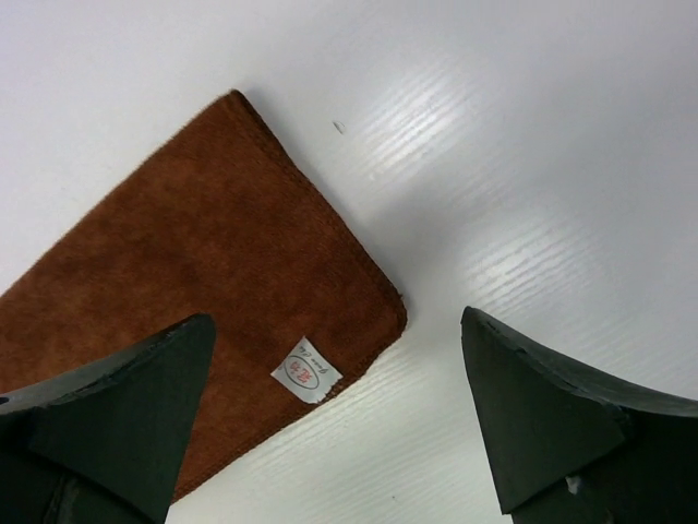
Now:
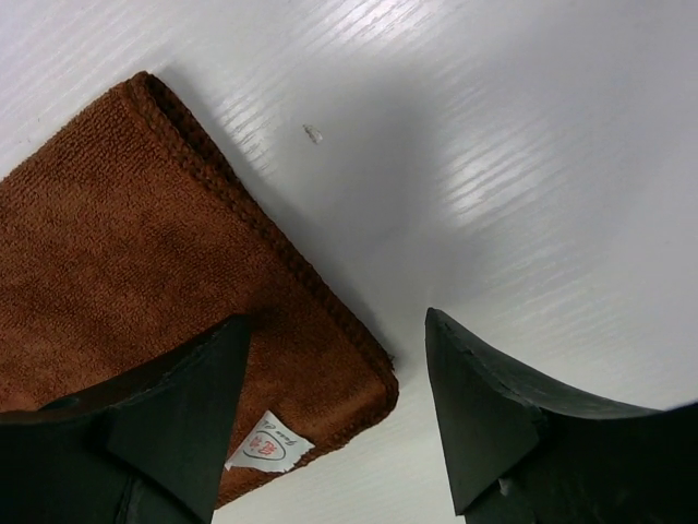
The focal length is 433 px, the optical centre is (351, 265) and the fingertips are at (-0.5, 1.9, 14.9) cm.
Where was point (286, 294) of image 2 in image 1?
[320, 237]
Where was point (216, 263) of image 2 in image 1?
[272, 216]
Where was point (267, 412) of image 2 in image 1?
[304, 338]
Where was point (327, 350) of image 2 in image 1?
[351, 283]
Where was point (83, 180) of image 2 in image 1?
[192, 156]
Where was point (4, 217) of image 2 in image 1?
[140, 186]
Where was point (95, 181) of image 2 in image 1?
[199, 157]
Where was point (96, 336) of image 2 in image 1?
[184, 278]
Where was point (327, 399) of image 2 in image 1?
[352, 327]
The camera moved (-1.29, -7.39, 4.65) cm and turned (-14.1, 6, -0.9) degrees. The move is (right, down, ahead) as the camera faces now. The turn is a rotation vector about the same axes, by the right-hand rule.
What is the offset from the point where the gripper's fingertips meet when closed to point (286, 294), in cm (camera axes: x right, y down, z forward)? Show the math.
Same point in image 1: (320, 237)
Lens distortion: small
With the camera's turn undone = (320, 237) rotated by (14.1, -6, 0.9) degrees = (272, 124)
Shift in y = 124 - 294 = -170 px
Pixels from centre = 124 - 265 = -141 px
Depth = (focal length * move down - pixels from centre * move ahead) / shift = (433 * (-7.39) - (-141) * 4.65) / (-170) = (-3199.87 - (-655.65)) / (-170) = -2544.22 / (-170) = 15.0 cm
Right of the camera = (x - centre x) * depth / focal length = (286 - 351) * 15.0 / 433 = -2.3 cm
Down from the camera = (y - centre y) * depth / focal length = (294 - 265) * 15.0 / 433 = 1.0 cm
From the fingertips = (right, down, depth) - fingertips = (-2.3, 1.0, 15.0) - (-0.5, 1.9, 14.9) = (-1.8, -0.9, 0.1) cm
Would closing now pinch that exact spot? maybe
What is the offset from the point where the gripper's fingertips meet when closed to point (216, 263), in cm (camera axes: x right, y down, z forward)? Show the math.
Same point in image 1: (272, 216)
Lens distortion: small
With the camera's turn undone = (272, 216) rotated by (14.1, -6, 0.9) degrees = (219, 98)
Shift in y = 98 - 263 = -165 px
Pixels from centre = 98 - 265 = -167 px
Depth = (focal length * move down - pixels from centre * move ahead) / shift = (433 * (-7.39) - (-167) * 4.65) / (-165) = (-3199.87 - (-776.55)) / (-165) = -2423.32 / (-165) = 14.7 cm
Right of the camera = (x - centre x) * depth / focal length = (216 - 351) * 14.7 / 433 = -4.6 cm
Down from the camera = (y - centre y) * depth / focal length = (263 - 265) * 14.7 / 433 = -0.1 cm
From the fingertips = (right, down, depth) - fingertips = (-4.6, -0.1, 14.7) - (-0.5, 1.9, 14.9) = (-4.1, -2.0, -0.2) cm
Would closing now pinch that exact spot? maybe
